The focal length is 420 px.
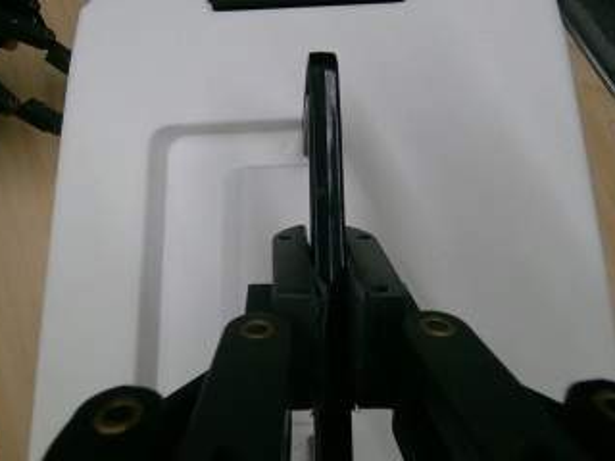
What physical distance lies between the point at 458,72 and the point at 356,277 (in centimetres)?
9.3

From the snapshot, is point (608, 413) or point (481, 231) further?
point (481, 231)

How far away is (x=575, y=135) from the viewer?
12.8 cm

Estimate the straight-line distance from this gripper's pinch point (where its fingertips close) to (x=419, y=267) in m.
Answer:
0.03

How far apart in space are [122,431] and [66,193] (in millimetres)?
116

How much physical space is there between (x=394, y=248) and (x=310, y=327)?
0.193 ft

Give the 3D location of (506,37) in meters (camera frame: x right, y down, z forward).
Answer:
(0.065, -0.063, 0.139)

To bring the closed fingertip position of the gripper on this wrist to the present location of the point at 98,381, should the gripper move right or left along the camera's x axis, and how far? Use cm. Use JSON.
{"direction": "left", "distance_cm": 6.5}

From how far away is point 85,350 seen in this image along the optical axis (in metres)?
0.12

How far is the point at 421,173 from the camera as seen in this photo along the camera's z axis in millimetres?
132

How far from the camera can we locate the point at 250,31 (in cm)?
15.4

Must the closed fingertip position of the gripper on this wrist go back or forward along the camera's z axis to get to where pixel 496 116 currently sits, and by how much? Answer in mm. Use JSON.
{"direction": "forward", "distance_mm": 20}

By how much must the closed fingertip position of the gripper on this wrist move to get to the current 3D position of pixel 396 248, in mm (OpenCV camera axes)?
(24, -3, 14)

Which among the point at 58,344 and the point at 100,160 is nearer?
the point at 58,344

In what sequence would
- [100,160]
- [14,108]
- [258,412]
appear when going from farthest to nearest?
[14,108]
[100,160]
[258,412]

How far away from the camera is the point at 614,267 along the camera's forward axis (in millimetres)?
353

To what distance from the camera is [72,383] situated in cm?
12.0

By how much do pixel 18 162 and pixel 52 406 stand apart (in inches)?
12.82

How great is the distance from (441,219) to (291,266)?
6.0cm

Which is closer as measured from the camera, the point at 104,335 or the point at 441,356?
the point at 441,356

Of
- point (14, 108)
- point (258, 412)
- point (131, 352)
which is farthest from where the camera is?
point (14, 108)

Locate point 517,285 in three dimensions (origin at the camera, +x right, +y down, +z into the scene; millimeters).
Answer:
(58, 15, 118)

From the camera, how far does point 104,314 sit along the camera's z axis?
127 millimetres

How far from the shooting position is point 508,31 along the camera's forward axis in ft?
0.46

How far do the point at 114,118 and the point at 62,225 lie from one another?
4.4cm

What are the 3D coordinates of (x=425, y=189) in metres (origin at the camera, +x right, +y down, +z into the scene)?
(0.036, -0.013, 0.130)

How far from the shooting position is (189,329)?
12.9 centimetres
